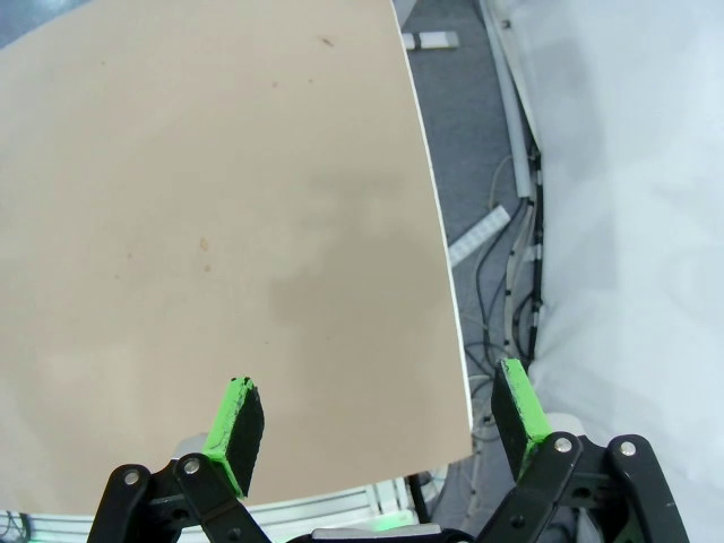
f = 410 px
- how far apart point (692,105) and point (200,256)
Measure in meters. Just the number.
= 0.921
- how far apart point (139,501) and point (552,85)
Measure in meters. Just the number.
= 1.311
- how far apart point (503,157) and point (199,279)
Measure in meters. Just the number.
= 1.150
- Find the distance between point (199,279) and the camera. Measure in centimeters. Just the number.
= 36.6
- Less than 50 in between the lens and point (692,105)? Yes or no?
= Yes.
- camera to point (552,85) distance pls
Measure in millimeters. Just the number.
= 1046
